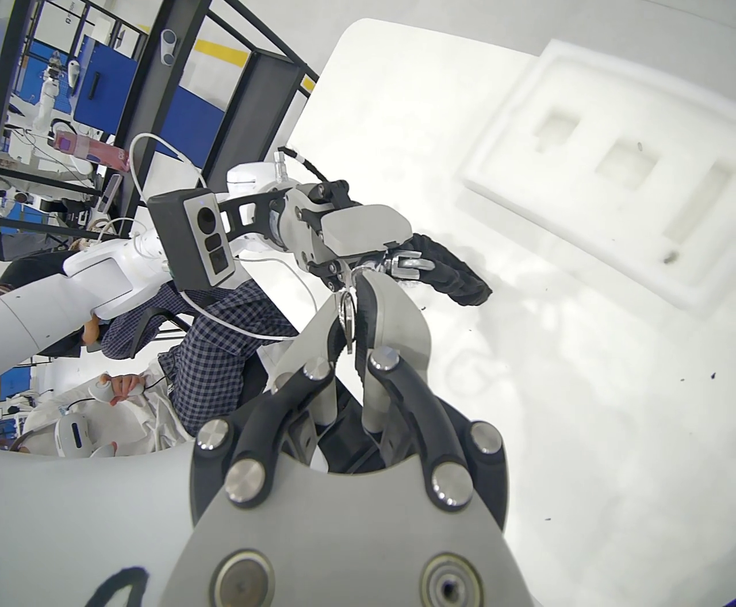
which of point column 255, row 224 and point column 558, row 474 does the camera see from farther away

point column 558, row 474

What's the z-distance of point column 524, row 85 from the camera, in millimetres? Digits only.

338

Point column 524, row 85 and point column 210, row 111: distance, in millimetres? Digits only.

1793

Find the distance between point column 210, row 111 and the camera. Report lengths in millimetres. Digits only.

1541

